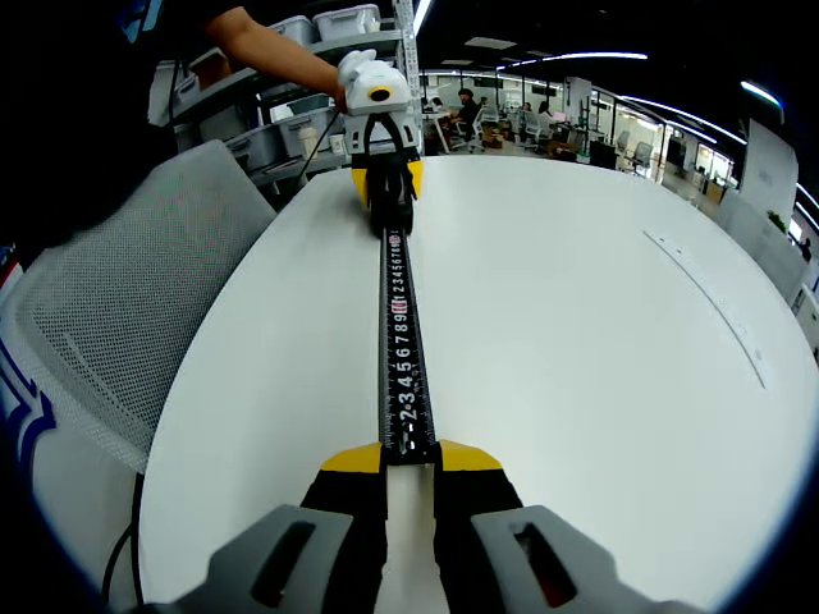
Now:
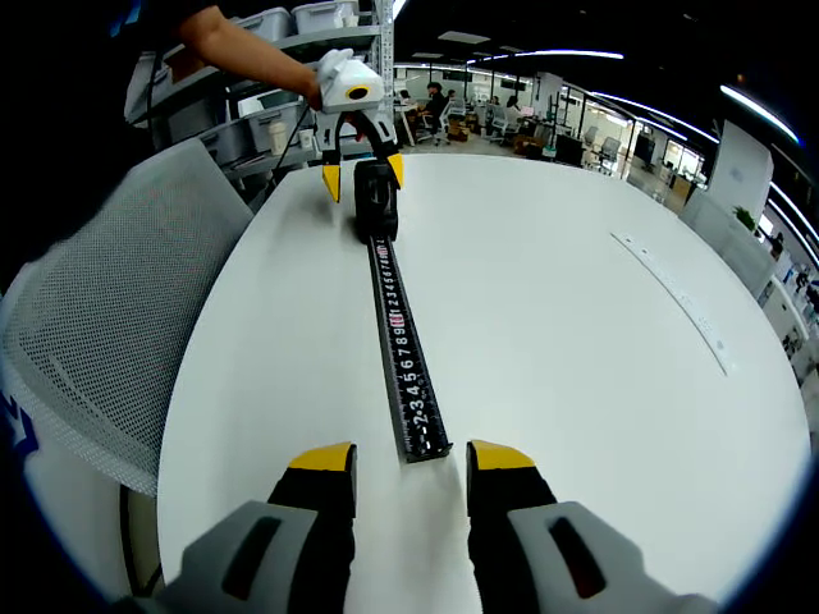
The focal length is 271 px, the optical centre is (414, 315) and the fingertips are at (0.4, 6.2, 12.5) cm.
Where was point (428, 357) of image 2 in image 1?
[430, 348]
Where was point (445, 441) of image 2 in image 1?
[433, 442]
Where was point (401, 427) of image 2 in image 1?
[384, 421]
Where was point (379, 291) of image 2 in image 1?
[384, 277]
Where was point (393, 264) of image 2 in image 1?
[404, 253]
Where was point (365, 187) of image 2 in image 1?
[376, 177]
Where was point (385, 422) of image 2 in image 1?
[374, 415]
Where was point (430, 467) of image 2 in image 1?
[415, 467]
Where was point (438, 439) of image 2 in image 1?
[425, 439]
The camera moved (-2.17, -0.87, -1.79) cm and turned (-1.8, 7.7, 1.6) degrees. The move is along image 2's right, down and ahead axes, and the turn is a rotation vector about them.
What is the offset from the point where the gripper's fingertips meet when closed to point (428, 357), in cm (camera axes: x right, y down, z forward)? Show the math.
Same point in image 1: (430, 348)
Lens distortion: small
Without the rotation = (430, 348) rotated by (1.8, -7.7, -1.6) degrees = (394, 339)
Parallax in x = 394 − 428 = -34 px
Pixels from centre = 394 − 414 = -20 px
Depth = (focal length × move right − pixels from centre × move ahead) / parallax = (271 × (-2.17) − (-20) × (-1.79)) / (-34) = (-588.07 − 35.8) / (-34) = -623.87 / (-34) = 18.3 cm
Right of the camera = (x − centre x) × depth / focal length = (428 − 414) × 18.3 / 271 = 0.9 cm
Down from the camera = (y − centre y) × depth / focal length = (357 − 315) × 18.3 / 271 = 2.8 cm
Offset = (right, down, depth) − fingertips = (0.9, 2.8, 18.3) − (0.4, 6.2, 12.5) = (0.5, -3.4, 5.8) cm
If I closed now, would that point be between the fingertips? no
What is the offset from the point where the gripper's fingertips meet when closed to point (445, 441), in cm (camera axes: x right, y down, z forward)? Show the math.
Same point in image 1: (433, 442)
Lens distortion: small
Without the rotation = (433, 442) rotated by (1.8, -7.7, -1.6) degrees = (400, 432)
Parallax in x = 400 − 445 = -45 px
Pixels from centre = 400 − 414 = -14 px
Depth = (focal length × move right − pixels from centre × move ahead) / parallax = (271 × (-2.17) − (-14) × (-1.79)) / (-45) = (-588.07 − 25.06) / (-45) = -613.13 / (-45) = 13.6 cm
Right of the camera ≈ 1.7 cm
Down from the camera ≈ 6.9 cm
Offset = (right, down, depth) − fingertips = (1.7, 6.9, 13.6) − (0.4, 6.2, 12.5) = (1.3, 0.7, 1.1) cm
If I closed now, would that point be between the fingertips? maybe
